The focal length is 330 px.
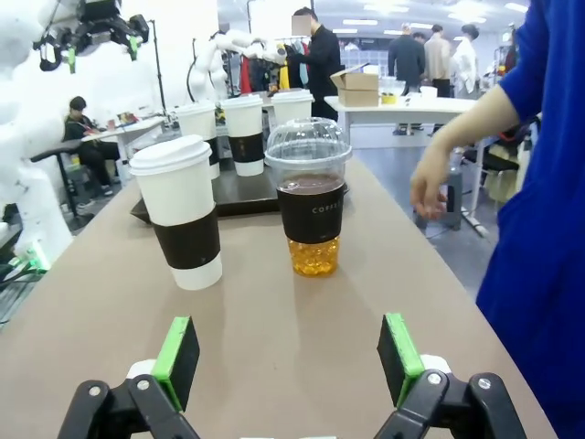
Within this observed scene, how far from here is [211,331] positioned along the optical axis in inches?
12.54

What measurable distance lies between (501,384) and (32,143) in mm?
872

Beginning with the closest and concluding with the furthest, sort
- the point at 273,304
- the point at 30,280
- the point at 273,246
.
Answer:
1. the point at 273,304
2. the point at 273,246
3. the point at 30,280

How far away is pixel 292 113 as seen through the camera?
65.6cm

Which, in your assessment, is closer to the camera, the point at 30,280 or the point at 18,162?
the point at 18,162

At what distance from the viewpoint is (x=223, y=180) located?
707 millimetres

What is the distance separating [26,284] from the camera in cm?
63.3

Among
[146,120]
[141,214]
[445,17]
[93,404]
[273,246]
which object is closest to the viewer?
[93,404]

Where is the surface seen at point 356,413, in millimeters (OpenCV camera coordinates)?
(48, 142, 225)

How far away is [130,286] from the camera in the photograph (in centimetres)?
39.4

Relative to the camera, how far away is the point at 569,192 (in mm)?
253

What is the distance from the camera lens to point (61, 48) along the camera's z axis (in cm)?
33.6

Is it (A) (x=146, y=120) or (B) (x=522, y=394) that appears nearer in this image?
(B) (x=522, y=394)

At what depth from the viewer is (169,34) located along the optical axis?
7.321 ft

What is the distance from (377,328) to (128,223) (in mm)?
481

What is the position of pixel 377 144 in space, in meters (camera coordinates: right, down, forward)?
(1.100, -1.092, 4.116)

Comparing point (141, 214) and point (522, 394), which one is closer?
point (522, 394)

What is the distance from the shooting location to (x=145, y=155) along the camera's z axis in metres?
0.313

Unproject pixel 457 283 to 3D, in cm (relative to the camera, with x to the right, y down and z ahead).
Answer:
(19.3, 6.3, 35.3)

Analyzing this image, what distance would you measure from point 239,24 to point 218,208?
4.728 m

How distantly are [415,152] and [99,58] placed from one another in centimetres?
357.2

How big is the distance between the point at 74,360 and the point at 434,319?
378 millimetres

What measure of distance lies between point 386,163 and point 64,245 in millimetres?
3329
